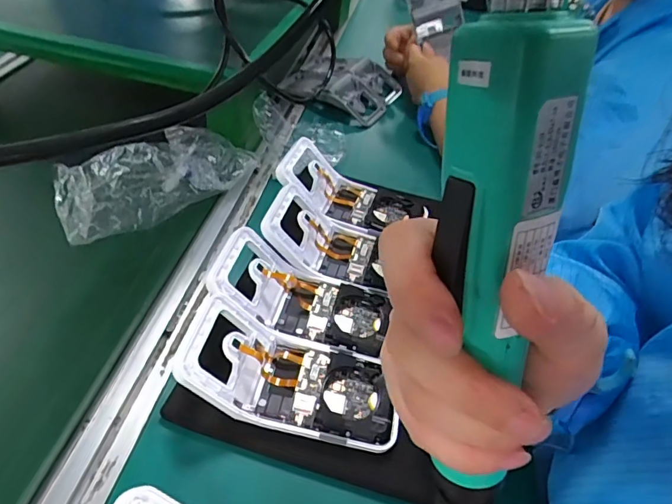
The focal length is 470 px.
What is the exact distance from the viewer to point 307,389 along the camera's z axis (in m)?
0.37

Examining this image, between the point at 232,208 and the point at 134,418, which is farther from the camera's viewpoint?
the point at 232,208

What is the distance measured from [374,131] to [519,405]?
2.037 ft

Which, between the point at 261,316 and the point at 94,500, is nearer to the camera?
the point at 94,500

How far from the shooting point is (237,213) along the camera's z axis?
0.56 metres

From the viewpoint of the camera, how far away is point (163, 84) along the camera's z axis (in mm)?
537

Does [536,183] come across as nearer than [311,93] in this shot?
Yes

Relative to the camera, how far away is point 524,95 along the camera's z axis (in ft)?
0.37

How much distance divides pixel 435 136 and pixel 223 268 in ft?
1.42

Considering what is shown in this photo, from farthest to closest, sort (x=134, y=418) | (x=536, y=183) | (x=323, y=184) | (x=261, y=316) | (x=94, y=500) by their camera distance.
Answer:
(x=323, y=184)
(x=261, y=316)
(x=134, y=418)
(x=94, y=500)
(x=536, y=183)

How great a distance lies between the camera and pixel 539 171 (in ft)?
0.41

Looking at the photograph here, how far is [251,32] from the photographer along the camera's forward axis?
2.449 feet

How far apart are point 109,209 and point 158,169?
69 mm

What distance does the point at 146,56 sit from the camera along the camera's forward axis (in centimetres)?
51.6

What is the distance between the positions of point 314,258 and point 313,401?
0.15 metres

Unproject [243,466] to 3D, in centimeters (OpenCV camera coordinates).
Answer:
(-6.7, 15.7, 34.5)

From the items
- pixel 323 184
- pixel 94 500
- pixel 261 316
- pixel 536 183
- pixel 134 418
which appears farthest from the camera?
pixel 323 184

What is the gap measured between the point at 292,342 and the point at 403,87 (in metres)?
0.56

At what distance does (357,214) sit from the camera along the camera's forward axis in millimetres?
537

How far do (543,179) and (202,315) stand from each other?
0.968ft

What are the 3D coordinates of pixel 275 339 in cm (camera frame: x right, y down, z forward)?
(-5.1, 7.4, 39.9)

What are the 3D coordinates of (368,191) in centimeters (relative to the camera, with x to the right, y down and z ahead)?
(3.9, -7.1, 56.0)

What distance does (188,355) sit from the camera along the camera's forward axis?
0.34 meters
